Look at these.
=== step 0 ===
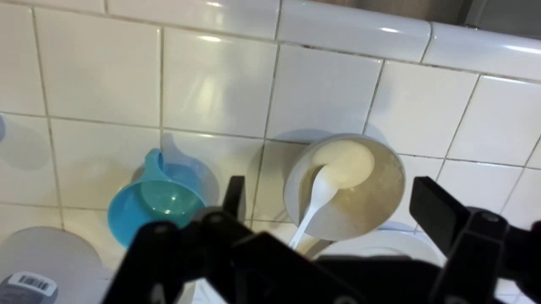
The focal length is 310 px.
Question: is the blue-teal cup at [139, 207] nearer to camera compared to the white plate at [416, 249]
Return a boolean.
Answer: True

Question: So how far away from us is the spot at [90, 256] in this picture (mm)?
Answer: Looks like 376 millimeters.

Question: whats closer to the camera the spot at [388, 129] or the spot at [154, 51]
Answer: The spot at [154, 51].

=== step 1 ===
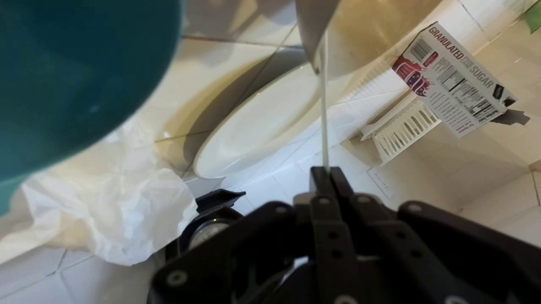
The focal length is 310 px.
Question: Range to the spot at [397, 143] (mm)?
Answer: Depth: 1066 millimeters.

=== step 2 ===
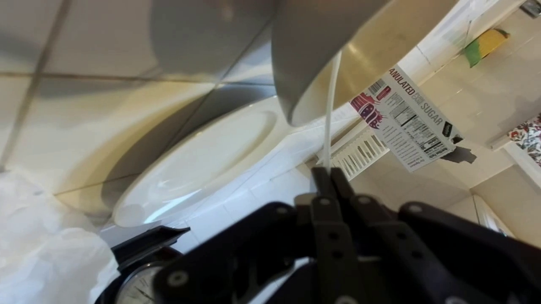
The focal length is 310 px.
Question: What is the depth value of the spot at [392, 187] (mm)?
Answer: The depth is 1368 millimeters.

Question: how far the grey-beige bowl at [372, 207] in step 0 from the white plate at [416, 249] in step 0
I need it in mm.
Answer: Just about 134 millimeters.

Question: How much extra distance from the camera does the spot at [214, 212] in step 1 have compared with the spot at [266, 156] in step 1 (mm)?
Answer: About 80 millimeters further away.

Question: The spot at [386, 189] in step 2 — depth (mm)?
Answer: 1386 millimeters from the camera.

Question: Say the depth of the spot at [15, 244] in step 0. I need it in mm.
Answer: Maybe 344 millimeters.

